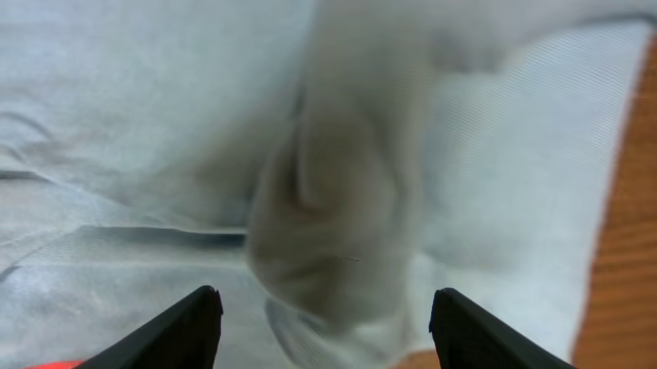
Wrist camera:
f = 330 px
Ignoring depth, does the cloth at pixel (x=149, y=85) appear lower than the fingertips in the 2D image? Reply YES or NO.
NO
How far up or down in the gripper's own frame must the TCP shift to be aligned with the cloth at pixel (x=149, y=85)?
up: 5.3 cm
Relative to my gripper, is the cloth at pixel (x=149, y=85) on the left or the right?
left
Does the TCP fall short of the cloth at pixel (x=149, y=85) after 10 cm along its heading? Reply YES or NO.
NO
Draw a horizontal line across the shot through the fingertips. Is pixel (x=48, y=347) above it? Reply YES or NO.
NO
